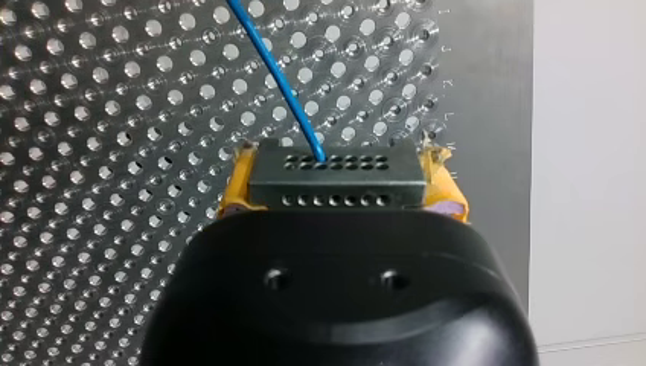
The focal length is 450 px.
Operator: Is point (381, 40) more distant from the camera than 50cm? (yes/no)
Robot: No
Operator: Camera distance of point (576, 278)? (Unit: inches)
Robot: 36.4
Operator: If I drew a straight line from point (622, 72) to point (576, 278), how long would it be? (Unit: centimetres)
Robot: 46.8
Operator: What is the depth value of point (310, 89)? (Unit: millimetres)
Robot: 276
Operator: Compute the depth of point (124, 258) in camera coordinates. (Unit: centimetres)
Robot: 32.9
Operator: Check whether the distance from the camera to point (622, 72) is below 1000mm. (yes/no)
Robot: Yes
